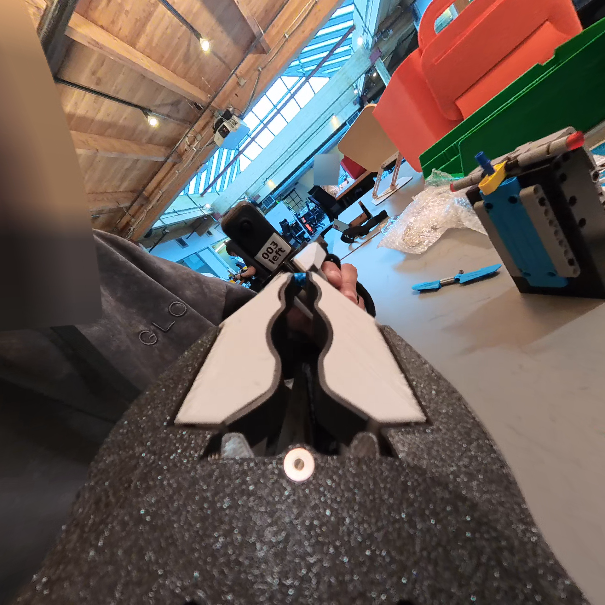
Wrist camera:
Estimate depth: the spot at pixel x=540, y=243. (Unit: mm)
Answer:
About 171 mm.
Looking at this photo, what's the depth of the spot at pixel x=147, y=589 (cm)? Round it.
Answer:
4 cm.
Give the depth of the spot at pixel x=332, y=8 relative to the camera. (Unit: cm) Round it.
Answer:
Roughly 384 cm from the viewpoint.
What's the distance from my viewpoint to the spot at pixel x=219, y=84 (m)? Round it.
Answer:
I'd estimate 4.20 m.
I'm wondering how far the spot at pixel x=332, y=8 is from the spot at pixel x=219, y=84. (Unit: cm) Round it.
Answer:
It's about 204 cm.
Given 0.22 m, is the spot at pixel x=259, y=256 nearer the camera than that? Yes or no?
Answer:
No
